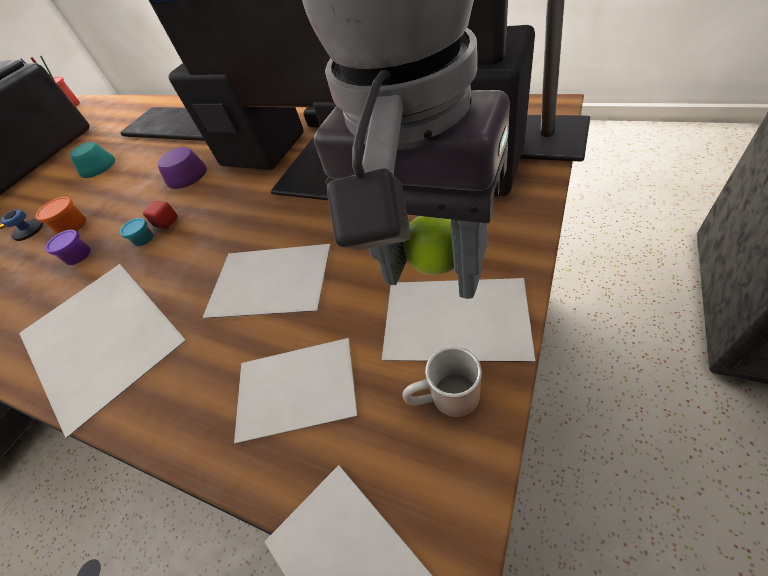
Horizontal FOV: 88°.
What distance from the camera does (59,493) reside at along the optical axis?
136.7 cm

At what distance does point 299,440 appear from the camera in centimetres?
54.7

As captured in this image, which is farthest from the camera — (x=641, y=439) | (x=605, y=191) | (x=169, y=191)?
(x=605, y=191)

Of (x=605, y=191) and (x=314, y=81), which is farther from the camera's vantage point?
(x=605, y=191)

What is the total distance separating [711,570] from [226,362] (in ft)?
3.964

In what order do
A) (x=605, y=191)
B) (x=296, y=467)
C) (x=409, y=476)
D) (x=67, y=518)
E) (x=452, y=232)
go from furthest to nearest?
(x=605, y=191) > (x=67, y=518) > (x=296, y=467) > (x=409, y=476) > (x=452, y=232)

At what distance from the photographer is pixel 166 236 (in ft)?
2.954

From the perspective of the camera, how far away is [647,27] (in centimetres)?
184.8

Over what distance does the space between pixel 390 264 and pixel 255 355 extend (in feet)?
1.442

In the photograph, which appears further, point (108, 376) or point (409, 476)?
point (108, 376)

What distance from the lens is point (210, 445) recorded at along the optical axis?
1.860 feet

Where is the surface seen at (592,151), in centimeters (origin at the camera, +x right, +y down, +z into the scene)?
(103.0, -67.4, 195.6)

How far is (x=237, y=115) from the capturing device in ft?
2.872

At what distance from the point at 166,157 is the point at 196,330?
1.823 ft

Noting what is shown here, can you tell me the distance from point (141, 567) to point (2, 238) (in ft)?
3.302

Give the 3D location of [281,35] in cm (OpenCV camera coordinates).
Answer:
(-18.0, -44.4, 69.7)

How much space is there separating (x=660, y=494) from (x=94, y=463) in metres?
1.805

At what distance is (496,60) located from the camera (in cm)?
60.6

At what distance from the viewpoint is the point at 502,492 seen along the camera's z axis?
46.3 cm

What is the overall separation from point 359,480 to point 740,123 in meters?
2.436

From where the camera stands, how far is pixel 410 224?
0.287 metres

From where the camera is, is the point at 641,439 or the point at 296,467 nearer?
the point at 296,467

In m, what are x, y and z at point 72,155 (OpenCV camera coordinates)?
(-0.883, -0.375, 1.122)
